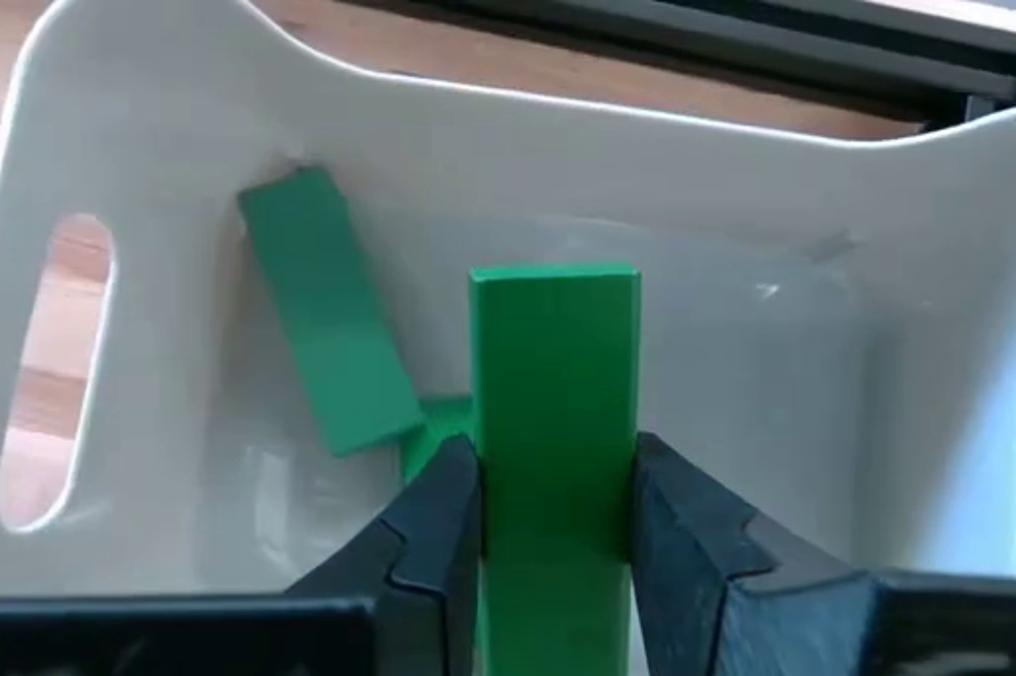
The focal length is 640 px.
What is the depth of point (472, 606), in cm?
8.6
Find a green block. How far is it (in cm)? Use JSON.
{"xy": [555, 315], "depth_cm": 8.3}
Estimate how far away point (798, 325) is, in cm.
18.2
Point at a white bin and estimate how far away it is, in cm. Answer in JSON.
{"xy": [873, 272], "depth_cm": 17.2}
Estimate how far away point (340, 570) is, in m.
0.064
